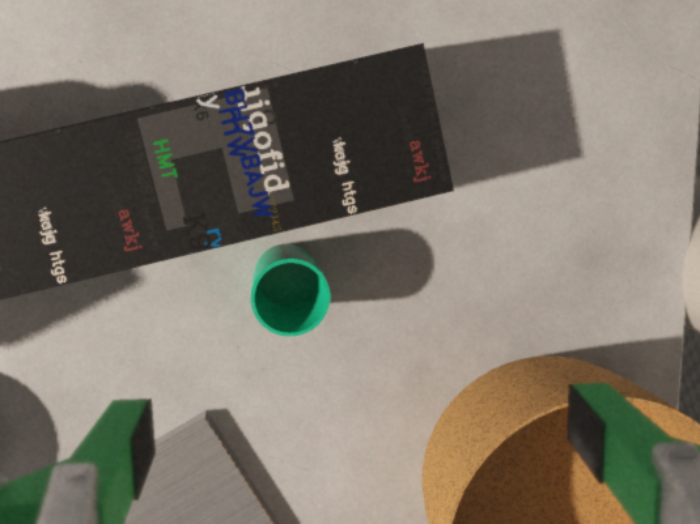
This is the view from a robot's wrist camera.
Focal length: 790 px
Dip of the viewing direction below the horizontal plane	77°
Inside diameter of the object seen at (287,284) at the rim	3.3 centimeters
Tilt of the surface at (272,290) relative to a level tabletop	1°
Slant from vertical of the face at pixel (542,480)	90°
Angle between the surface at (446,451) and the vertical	4°
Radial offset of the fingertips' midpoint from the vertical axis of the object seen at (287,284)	2.8 centimeters
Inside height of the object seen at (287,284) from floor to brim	4.3 centimeters
